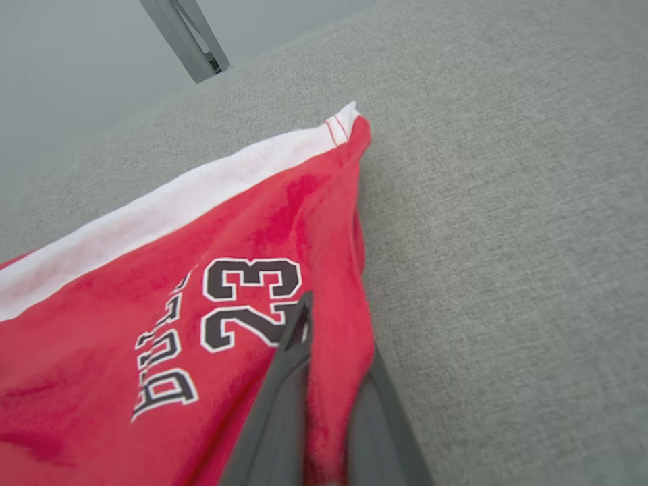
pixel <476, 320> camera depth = 109 millimetres
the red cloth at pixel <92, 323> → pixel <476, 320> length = 156 millimetres
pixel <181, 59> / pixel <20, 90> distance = 259 millimetres
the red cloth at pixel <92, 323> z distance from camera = 142 millimetres
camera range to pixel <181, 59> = 530 millimetres
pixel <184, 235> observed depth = 149 millimetres
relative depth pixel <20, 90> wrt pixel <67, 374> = 389 millimetres
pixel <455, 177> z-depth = 145 millimetres
